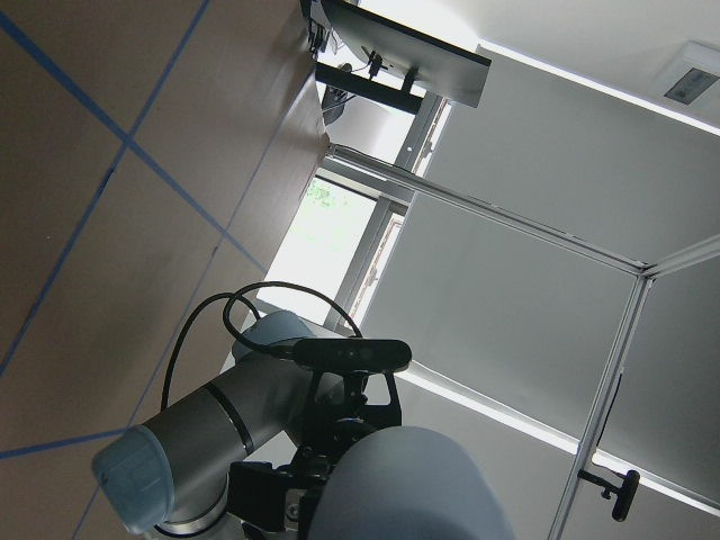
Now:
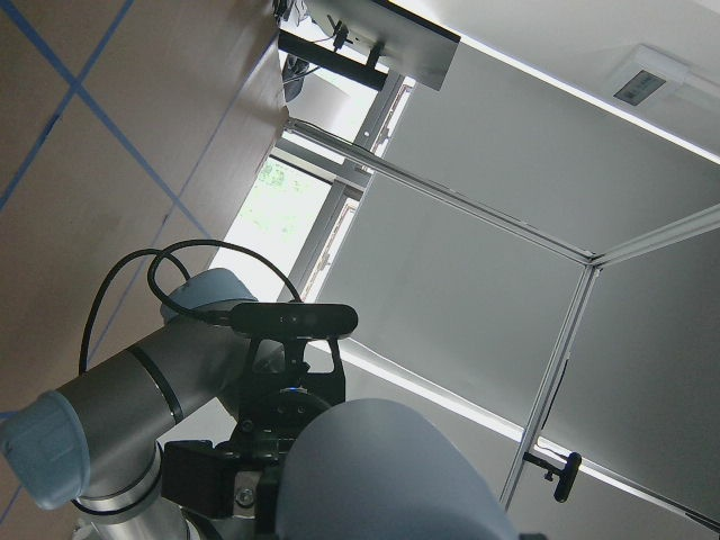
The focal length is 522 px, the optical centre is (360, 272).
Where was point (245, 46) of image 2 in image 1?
[284, 83]
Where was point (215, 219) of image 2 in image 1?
[262, 246]
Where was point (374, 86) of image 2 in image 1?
[410, 110]
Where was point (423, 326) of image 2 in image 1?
[473, 340]
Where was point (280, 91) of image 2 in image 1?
[320, 119]
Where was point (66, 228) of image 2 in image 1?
[124, 268]
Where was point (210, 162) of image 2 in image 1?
[255, 194]
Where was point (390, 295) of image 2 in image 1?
[439, 309]
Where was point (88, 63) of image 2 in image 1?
[138, 119]
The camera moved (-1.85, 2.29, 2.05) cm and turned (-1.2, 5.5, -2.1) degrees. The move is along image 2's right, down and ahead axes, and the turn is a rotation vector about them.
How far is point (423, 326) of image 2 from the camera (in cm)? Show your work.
Match in image 1: (473, 340)
Lens distortion: small
Corrected for the turn = (473, 340) rotated by (1.2, -5.5, 2.1) degrees = (419, 331)
Parallax in y = 331 - 326 = 5 px, too small to triangulate
Estimated depth ≈ 244.9 cm
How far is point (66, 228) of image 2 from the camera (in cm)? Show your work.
Match in image 1: (124, 268)
Lens distortion: small
Corrected for the turn = (124, 268) rotated by (1.2, -5.5, 2.1) degrees = (61, 247)
Parallax in y = 247 - 228 = 19 px
Pixels from centre = 247 - 272 = -25 px
Depth = (focal length × move down - pixels from centre × move ahead) / parallax = (522 × 2.29 - (-25) × 2.05) / 19 = (1195.38 - (-51.25)) / 19 = 1246.63 / 19 = 65.6 cm
